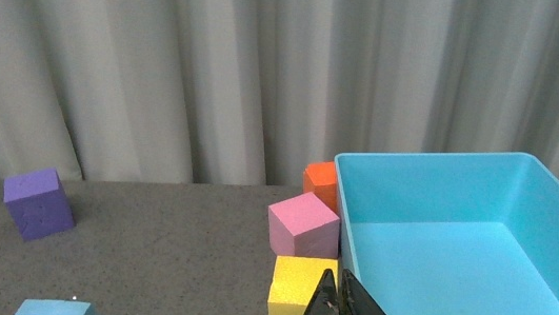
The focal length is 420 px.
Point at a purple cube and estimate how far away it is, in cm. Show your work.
Position in the image: (35, 199)
Edge pixels: (27, 174), (46, 235)
Size in the image = sqrt((46 - 27)^2 + (235 - 174)^2) = 64 px
True size ≈ 8.3 cm
Depth = focal length * true size / size in the image = 420 * 8.3 / 64 = 54.5 cm
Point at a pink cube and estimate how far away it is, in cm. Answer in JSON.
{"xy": [304, 229], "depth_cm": 44.4}
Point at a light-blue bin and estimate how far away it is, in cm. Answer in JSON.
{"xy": [492, 268], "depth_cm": 48.2}
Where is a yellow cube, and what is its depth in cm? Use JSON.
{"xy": [297, 275], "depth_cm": 38.3}
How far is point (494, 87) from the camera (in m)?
0.579
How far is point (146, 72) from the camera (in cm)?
53.8
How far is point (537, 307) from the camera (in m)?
0.434
